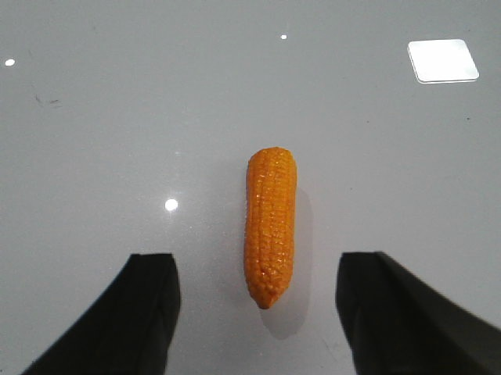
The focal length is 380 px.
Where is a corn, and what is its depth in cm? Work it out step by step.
Pixel: (268, 257)
Edge pixels: (267, 308), (272, 148)
Apparent size = √((272 - 267)² + (308 - 148)²) = 160 px
True size ≈ 13.1 cm
Distance from the camera = focal length · true size / apparent size = 380 · 13.1 / 160 = 31.1 cm
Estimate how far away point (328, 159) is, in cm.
37.5
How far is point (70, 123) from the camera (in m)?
0.424
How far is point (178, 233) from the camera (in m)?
0.343
